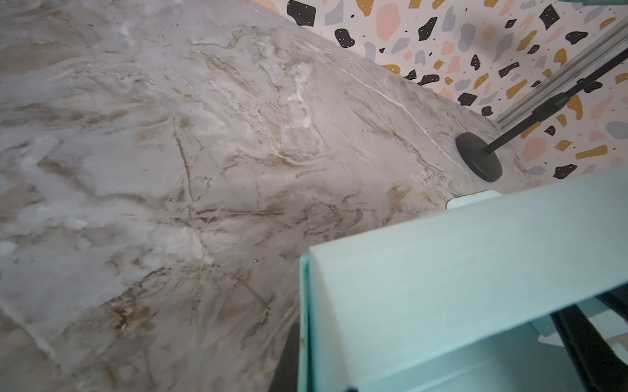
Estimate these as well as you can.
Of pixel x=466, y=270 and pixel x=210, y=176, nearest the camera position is pixel x=466, y=270.
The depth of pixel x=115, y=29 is 0.248 m.
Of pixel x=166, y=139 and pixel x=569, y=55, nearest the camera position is pixel x=166, y=139.
